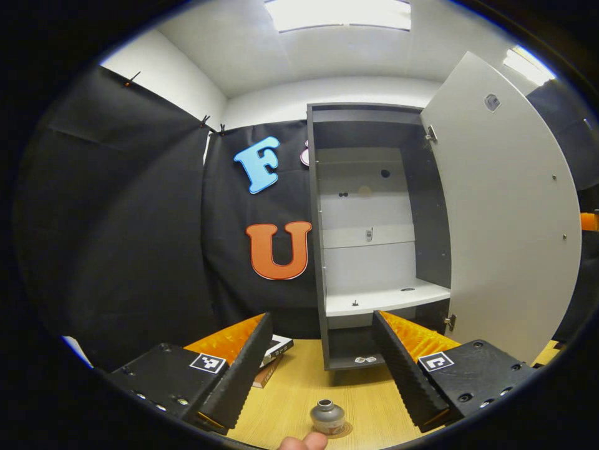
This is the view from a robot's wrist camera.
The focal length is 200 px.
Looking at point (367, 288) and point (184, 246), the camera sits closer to point (367, 288).
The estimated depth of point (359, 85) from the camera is 1323mm.
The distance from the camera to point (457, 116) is 279mm.
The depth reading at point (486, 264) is 261mm.
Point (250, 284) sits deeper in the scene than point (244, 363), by 805mm.
